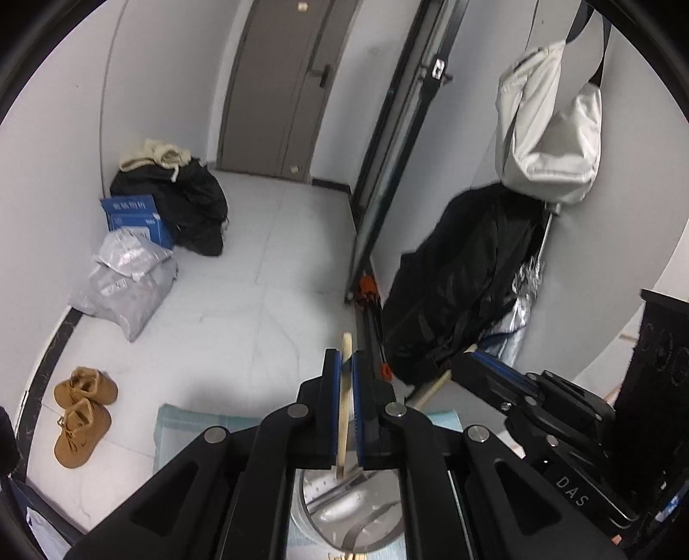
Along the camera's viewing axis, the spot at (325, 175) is 87.2 in out.
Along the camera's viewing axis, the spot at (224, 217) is 43.4 in out.
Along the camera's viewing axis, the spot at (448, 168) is 28.2 in out.
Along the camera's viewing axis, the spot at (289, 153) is 80.6 in out.
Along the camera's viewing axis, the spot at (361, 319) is 43.2 in out.
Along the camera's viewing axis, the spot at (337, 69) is 61.3 in out.
